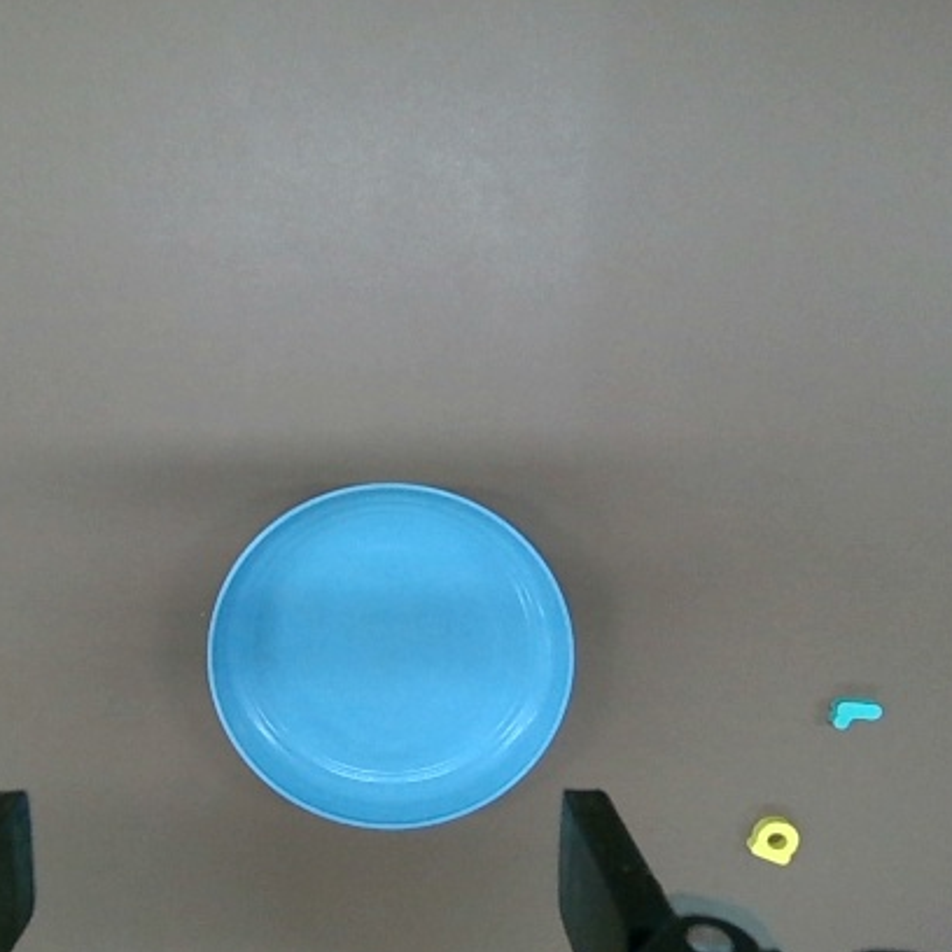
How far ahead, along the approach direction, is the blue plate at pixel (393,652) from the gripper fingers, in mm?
340 mm

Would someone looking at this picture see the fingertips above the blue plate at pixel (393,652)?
no

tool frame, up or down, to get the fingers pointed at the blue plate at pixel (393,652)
down

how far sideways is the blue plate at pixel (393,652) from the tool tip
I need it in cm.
3.1 cm right

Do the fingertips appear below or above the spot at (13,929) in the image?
above

